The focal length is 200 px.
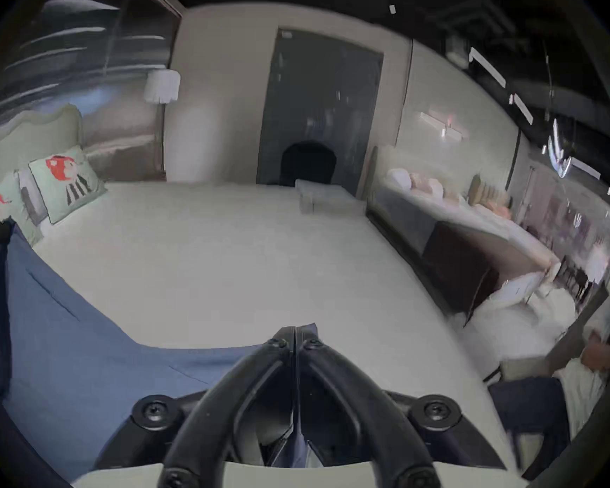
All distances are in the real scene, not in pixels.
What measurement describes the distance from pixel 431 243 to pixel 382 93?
7.142ft

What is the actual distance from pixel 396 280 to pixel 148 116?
2.83m

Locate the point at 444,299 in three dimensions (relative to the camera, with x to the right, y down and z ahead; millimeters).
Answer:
(1055, 414, 1241)

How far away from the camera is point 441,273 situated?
131.2cm

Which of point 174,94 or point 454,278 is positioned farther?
point 174,94

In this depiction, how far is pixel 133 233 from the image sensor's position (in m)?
0.48

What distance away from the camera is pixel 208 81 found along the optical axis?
1.76 metres

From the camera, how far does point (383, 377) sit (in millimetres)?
273

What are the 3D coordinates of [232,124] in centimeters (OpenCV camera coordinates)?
(-90.4, -150.6, 212.6)

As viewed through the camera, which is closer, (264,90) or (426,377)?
(426,377)

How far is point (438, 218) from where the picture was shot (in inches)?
55.56

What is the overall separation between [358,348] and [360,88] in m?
2.92

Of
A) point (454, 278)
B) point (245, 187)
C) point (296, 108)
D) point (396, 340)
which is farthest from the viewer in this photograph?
point (296, 108)

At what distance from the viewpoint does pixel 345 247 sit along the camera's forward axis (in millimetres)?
633

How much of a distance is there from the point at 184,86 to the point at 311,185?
2.38m

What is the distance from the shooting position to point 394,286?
50.1cm

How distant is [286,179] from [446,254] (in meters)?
1.45

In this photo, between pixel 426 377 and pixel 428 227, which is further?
pixel 428 227

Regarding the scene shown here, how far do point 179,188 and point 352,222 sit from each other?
0.88 meters

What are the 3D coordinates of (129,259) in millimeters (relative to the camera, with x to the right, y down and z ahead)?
(-452, 41, 383)

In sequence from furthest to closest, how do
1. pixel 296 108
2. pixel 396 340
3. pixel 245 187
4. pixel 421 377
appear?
pixel 296 108, pixel 245 187, pixel 396 340, pixel 421 377

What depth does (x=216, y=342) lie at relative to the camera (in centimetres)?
28.2

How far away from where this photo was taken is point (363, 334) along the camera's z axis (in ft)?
1.16
